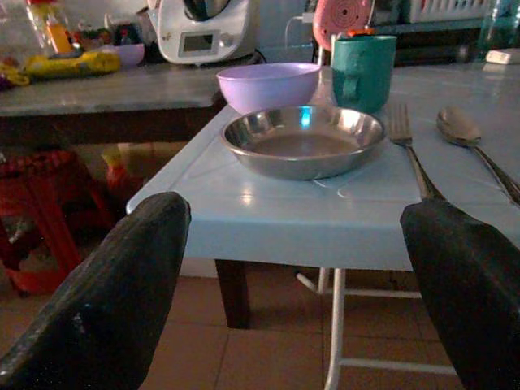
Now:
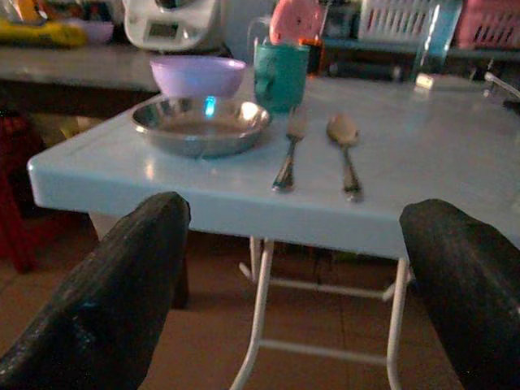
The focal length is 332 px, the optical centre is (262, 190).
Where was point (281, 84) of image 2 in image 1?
[369, 81]
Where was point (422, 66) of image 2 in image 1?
[490, 41]
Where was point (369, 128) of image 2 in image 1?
[477, 119]
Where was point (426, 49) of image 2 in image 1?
[493, 21]
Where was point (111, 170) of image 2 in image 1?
[222, 207]
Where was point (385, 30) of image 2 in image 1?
[441, 7]
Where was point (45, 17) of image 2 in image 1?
[78, 48]
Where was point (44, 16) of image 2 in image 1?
[77, 47]
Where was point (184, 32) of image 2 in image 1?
[220, 41]
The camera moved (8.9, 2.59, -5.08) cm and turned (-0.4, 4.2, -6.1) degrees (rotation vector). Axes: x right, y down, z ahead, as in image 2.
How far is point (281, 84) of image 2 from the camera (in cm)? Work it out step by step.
Same point in image 1: (369, 81)
Lens distortion: small
Without the rotation = (369, 81) rotated by (0.4, -4.2, 6.1) degrees = (354, 91)
Parallax in x = 354 - 281 = 73 px
Pixels from centre = 354 - 262 = 92 px
Depth = (focal length · move right - pixels from centre · move ahead) / parallax = (332 · 8.9 - 92 · (-5.08)) / 73 = (2954.8 - (-467.36)) / 73 = 3422.16 / 73 = 46.9 cm
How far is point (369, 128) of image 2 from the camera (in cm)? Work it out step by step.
Same point in image 1: (477, 119)
Lens distortion: small
Without the rotation = (477, 119) rotated by (0.4, -4.2, 6.1) degrees = (450, 141)
Parallax in x = 450 - 369 = 81 px
Pixels from centre = 450 - 262 = 188 px
Depth = (focal length · move right - pixels from centre · move ahead) / parallax = (332 · 8.9 - 188 · (-5.08)) / 81 = (2954.8 - (-955.04)) / 81 = 3909.84 / 81 = 48.3 cm
